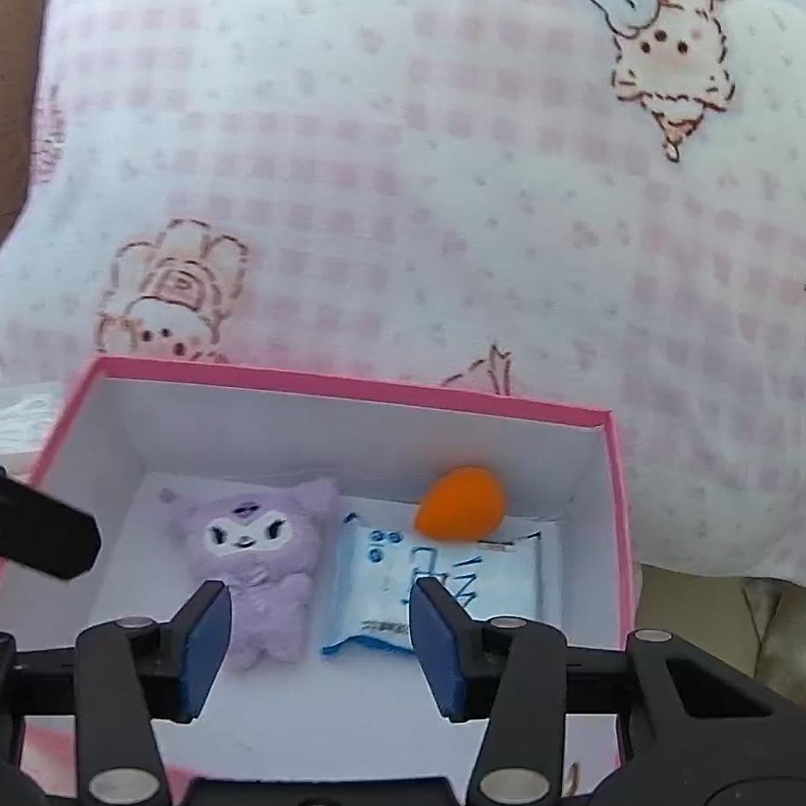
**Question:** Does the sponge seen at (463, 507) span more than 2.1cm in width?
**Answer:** yes

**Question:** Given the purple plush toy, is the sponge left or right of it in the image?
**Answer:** right

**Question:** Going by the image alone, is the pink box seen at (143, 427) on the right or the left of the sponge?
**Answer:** left

